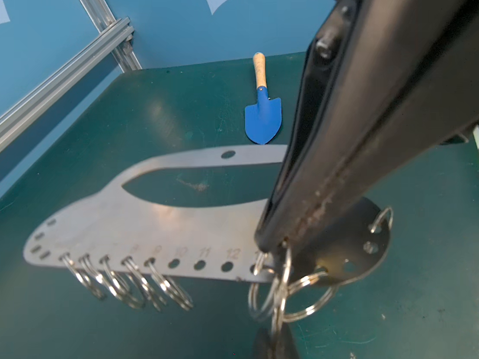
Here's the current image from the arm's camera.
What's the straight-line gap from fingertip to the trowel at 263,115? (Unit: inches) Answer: roughly 14.9 inches
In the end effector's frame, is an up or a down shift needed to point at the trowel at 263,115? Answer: down
